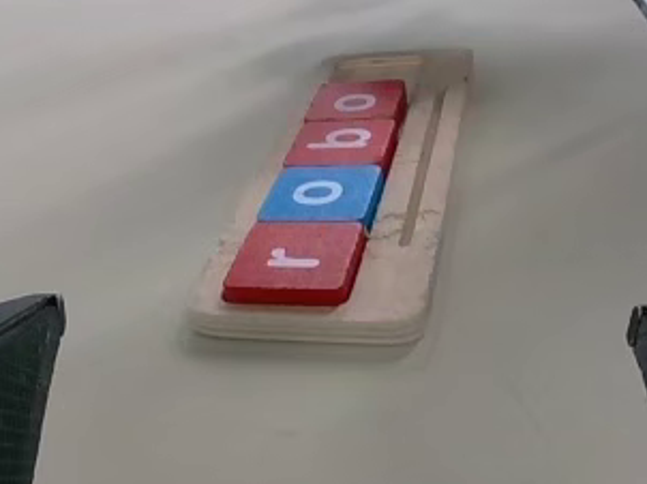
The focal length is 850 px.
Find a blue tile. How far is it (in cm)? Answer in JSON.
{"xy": [309, 195], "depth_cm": 22.9}
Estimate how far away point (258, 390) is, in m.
0.189
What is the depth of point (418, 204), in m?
0.224
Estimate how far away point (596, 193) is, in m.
0.235
